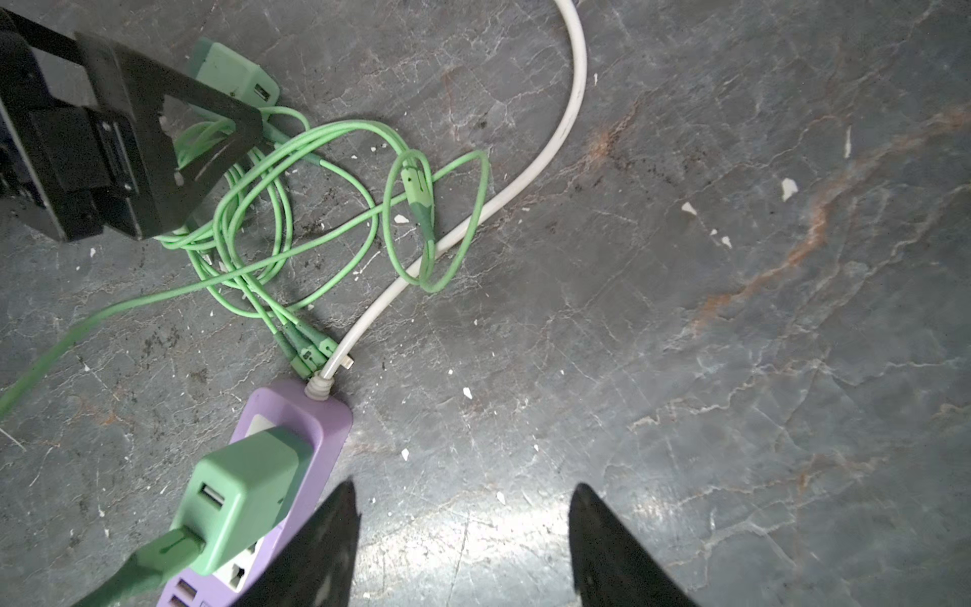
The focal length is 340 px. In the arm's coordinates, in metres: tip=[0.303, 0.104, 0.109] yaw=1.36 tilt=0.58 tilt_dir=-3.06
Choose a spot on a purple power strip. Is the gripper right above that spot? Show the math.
Purple power strip: at (318, 422)
Spot straight below the gripper: (494, 413)
Error right in the image ≈ -0.089 m
Error up in the image ≈ -0.001 m
Image right, in the arm's axes = (cos(yaw), sin(yaw)) = (cos(1.36), sin(1.36)) = (0.209, 0.978)
Image up, in the arm's axes = (-sin(yaw), cos(yaw)) = (-0.978, 0.209)
Move = error right × image right + error up × image up = -0.089 × (0.209, 0.978) + (-0.001) × (-0.978, 0.209) = (-0.018, -0.087) m
New position = tip + move = (0.303, 0.104) + (-0.018, -0.087) = (0.285, 0.017) m
Length of the move = √((-0.018)² + (-0.087)²) = 0.089 m
Lined up (within 0.02 m)? 0.089 ≥ 0.02, so no
